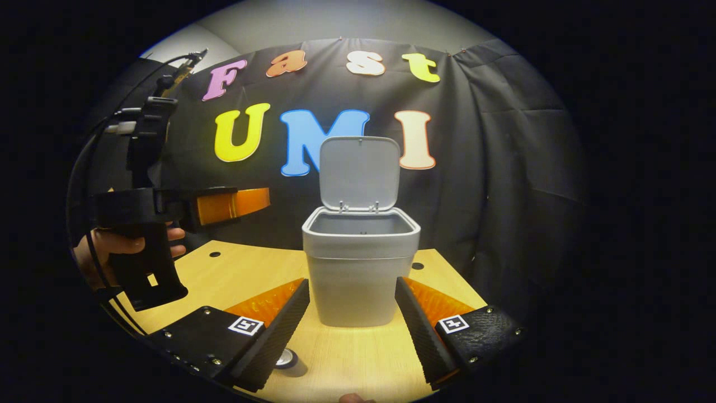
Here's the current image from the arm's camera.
### How much distance separates the camera from pixel (276, 269)? (in centimeters) Round it.
56

### Tell me the distance from the viewpoint to pixel (480, 171). (in centimeters) Round it.
69

### the depth at the garbage bin? (in centimeters) Round it.
29

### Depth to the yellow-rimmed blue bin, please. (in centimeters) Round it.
yellow-rimmed blue bin not found

